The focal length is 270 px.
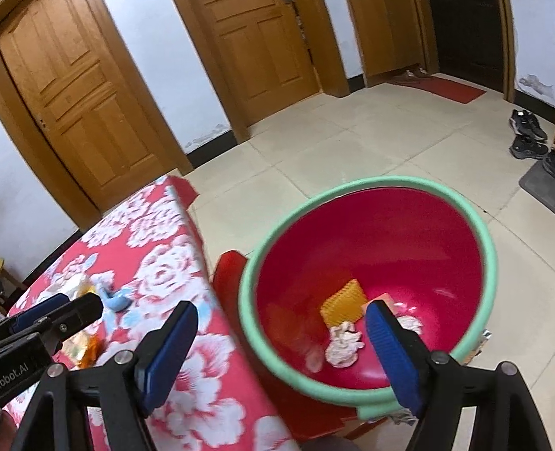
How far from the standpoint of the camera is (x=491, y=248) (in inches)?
6.57

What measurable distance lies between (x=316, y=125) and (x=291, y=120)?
256mm

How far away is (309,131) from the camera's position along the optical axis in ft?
5.230

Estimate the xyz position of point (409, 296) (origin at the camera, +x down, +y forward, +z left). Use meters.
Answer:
(0.118, 0.391, -0.220)

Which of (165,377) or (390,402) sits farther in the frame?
(390,402)

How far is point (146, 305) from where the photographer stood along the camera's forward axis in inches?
9.60

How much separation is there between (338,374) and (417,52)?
256.4 centimetres

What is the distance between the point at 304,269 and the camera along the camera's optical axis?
1.155 ft

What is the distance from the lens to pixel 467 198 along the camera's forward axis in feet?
2.772

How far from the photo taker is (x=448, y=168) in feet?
3.247

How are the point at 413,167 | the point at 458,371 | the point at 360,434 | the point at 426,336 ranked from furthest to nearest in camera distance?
the point at 413,167 → the point at 360,434 → the point at 426,336 → the point at 458,371

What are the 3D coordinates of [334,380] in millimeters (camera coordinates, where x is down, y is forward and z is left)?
(235, 347, -86)

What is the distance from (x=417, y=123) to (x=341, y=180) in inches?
26.85

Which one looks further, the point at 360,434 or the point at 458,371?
the point at 360,434

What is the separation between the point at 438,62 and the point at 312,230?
2.586 meters

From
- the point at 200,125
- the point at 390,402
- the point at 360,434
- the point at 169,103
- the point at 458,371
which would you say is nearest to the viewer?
the point at 458,371

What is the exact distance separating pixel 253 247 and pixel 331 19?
5.571 feet

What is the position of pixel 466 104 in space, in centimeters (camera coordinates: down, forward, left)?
(-84.0, 133.1, -128.5)

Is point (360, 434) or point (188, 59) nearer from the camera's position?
point (360, 434)

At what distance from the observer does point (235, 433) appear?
5.27 inches

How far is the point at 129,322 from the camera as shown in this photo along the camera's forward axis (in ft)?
0.767

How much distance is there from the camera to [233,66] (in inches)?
64.69

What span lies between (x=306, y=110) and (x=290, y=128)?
0.291 m
